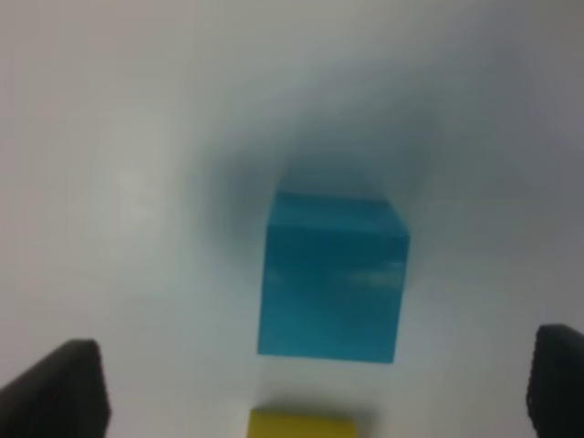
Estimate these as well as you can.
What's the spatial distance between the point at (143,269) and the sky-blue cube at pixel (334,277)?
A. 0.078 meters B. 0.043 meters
A. 0.078 meters
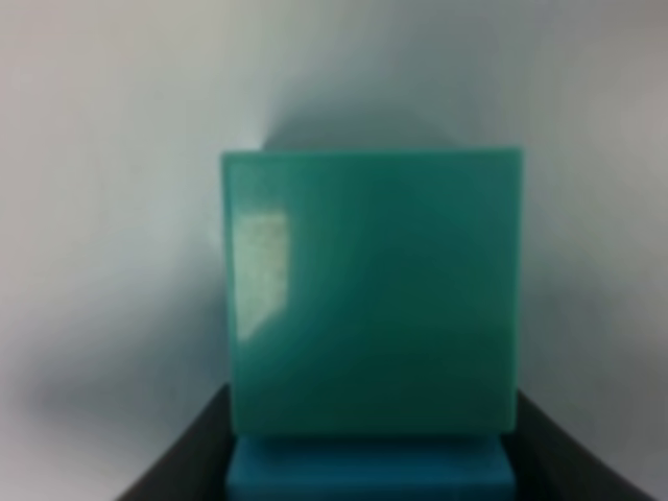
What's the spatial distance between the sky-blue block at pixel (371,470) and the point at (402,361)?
0.017 meters.
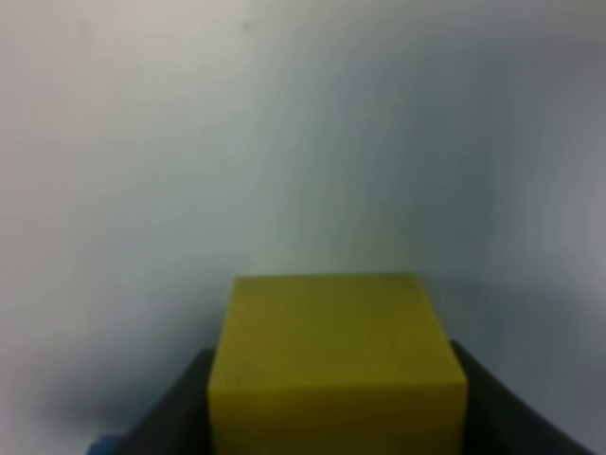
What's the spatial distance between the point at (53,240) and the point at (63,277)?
0.008 meters.
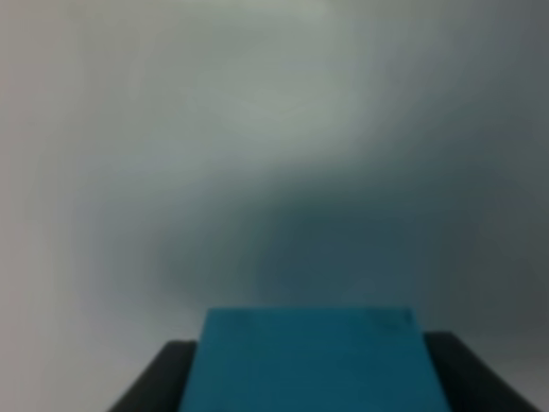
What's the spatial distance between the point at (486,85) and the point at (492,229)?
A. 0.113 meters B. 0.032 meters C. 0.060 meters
B. 0.032 meters
